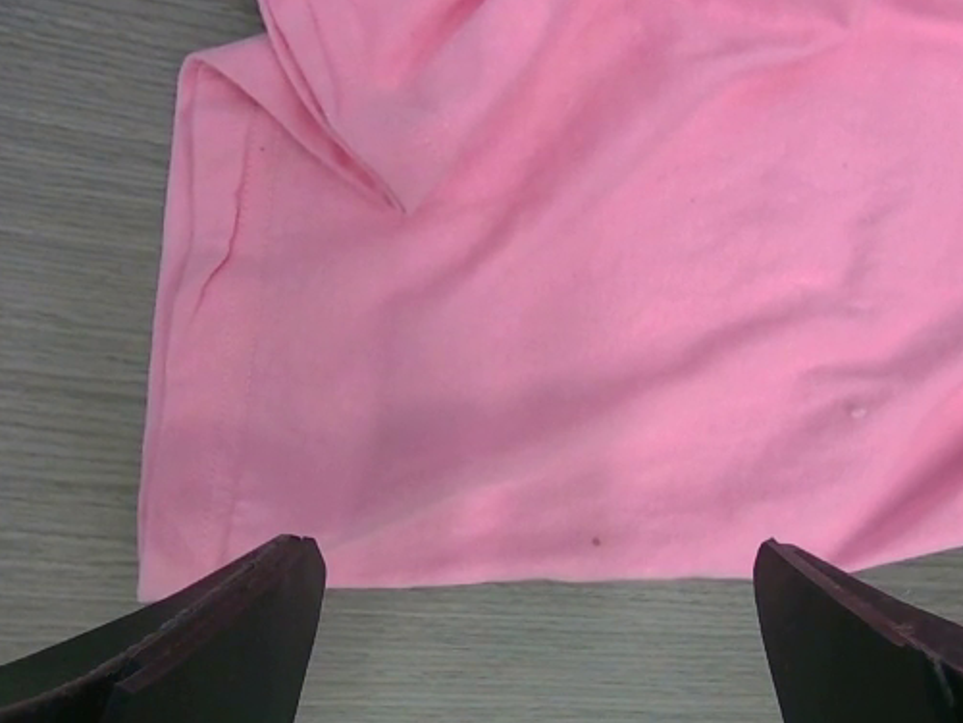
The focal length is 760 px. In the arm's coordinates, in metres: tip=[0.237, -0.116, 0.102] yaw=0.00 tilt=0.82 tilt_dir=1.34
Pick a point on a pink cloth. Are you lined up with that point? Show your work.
Pink cloth: at (563, 288)
Spot straight below the gripper: (473, 502)
Gap right in the picture ≈ 0.028 m
Gap up in the picture ≈ 0.065 m
Picture right, in the arm's axes = (cos(yaw), sin(yaw)) = (cos(0.00), sin(0.00)) = (1.000, 0.000)
Picture up, in the arm's axes = (-sin(yaw), cos(yaw)) = (0.000, 1.000)
Move = gap right * picture right + gap up * picture up = 0.028 * (1.000, 0.000) + 0.065 * (0.000, 1.000) = (0.028, 0.065) m
Target = tip + move = (0.237, -0.116) + (0.028, 0.065) = (0.265, -0.051) m
Distance to move = sqrt(0.028^2 + 0.065^2) = 0.071 m
Lined up (within 0.02 m)? 0.071 >= 0.02, so no
